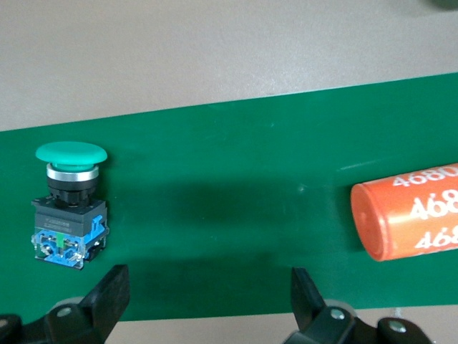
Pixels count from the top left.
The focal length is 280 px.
If a box is put right beside the green-capped button at x=67, y=155 on its left-hand side in the picture, is it horizontally closer to the orange cylinder at x=404, y=213 than the green-capped button at x=67, y=155 is?
no
In the camera's view, which direction should the gripper travel to reach the orange cylinder at x=404, y=213, left or right?
right
